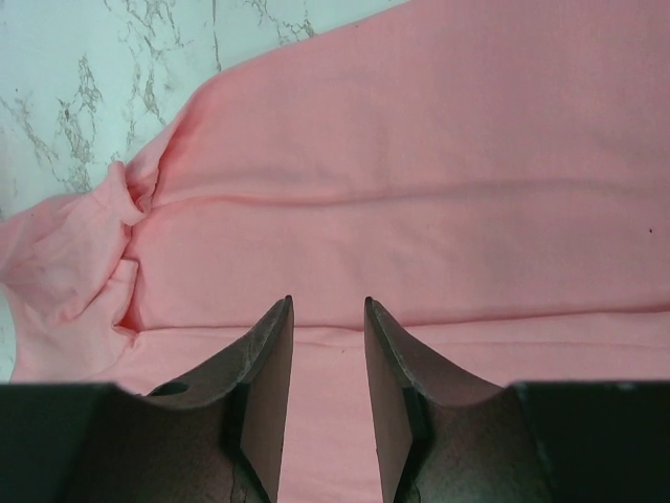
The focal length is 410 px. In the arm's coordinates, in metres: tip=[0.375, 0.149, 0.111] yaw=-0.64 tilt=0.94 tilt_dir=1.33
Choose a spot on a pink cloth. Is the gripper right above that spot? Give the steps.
Pink cloth: at (454, 161)
Going straight down, the gripper lands at: (408, 283)
Error right in the picture: about 0.027 m
Error up in the picture: about 0.066 m
Picture right, in the arm's axes = (cos(yaw), sin(yaw)) = (cos(-0.64), sin(-0.64)) = (0.802, -0.597)
Picture up, in the arm's axes = (-sin(yaw), cos(yaw)) = (0.597, 0.802)
Move = error right * picture right + error up * picture up = 0.027 * (0.802, -0.597) + 0.066 * (0.597, 0.802) = (0.061, 0.037) m
Goal = tip + move = (0.375, 0.149) + (0.061, 0.037) = (0.436, 0.186) m
Length of the move = sqrt(0.061^2 + 0.037^2) = 0.071 m
Lined up (within 0.02 m)? 0.071 >= 0.02, so no
